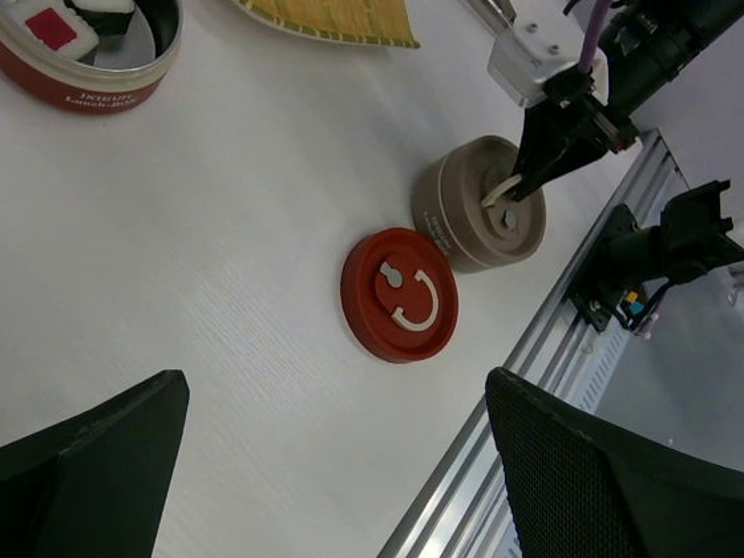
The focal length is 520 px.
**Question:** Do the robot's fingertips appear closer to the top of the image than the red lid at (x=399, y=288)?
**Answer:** no

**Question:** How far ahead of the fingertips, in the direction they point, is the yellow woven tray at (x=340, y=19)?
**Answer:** approximately 16.0 in

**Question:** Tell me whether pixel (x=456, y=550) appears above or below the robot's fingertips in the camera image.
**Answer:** below

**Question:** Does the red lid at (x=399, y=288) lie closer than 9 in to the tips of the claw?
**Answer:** no

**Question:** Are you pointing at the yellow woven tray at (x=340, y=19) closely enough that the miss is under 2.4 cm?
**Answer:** no

